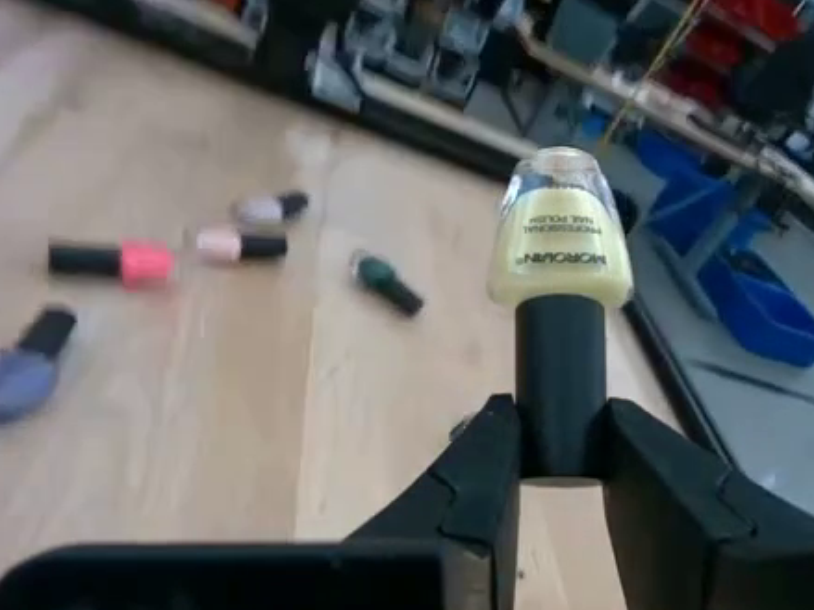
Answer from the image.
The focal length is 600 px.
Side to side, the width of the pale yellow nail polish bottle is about 23 millimetres.
